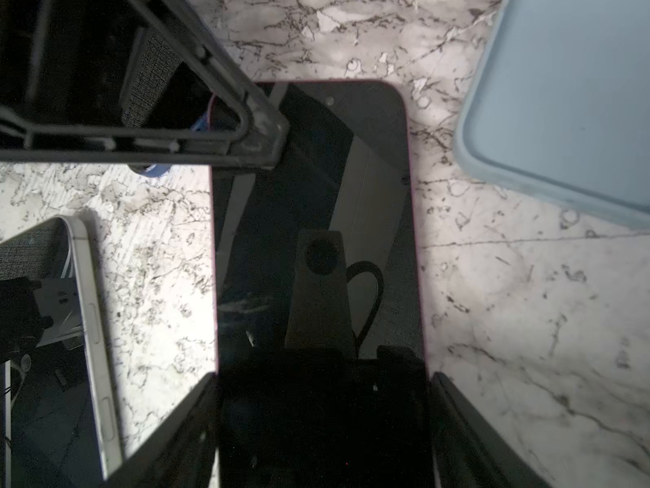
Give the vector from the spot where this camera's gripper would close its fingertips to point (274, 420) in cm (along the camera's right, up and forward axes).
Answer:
(-1.6, -0.4, -0.8)

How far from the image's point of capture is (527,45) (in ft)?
0.322

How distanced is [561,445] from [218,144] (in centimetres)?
14.3

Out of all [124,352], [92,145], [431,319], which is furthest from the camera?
[124,352]

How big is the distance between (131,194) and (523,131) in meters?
0.179

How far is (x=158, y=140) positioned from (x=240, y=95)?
0.029 metres

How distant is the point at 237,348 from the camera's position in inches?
3.59

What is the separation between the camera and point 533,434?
0.090 m

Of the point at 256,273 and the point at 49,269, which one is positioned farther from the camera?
the point at 49,269

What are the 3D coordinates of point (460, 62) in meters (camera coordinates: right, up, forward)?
(0.053, 0.067, 0.104)

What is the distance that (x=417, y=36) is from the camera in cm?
10.9

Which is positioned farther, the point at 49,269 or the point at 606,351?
the point at 49,269

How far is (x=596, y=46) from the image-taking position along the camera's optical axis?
92 millimetres

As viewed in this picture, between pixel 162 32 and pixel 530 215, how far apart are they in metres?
0.128

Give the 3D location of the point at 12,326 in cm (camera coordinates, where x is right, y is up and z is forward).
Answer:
(-15.9, -3.9, 14.1)

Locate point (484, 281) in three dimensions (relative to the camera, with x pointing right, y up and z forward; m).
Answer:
(0.057, -0.012, 0.097)

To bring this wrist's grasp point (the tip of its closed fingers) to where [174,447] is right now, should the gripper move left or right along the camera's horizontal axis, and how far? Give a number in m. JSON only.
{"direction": "left", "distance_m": 0.034}

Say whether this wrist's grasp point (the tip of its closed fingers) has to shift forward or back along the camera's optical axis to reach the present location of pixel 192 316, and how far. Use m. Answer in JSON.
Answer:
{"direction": "forward", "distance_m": 0.031}

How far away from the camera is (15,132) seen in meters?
0.069

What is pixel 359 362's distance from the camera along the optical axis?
0.089 meters

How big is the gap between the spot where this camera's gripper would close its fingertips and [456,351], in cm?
4.8

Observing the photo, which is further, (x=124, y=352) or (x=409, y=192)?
(x=124, y=352)

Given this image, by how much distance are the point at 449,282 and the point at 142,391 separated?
144mm

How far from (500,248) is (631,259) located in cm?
3.8

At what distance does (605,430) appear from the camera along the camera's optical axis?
0.280ft

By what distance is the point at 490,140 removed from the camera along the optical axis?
99 millimetres

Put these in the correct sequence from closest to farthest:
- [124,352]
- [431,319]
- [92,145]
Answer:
[92,145], [431,319], [124,352]
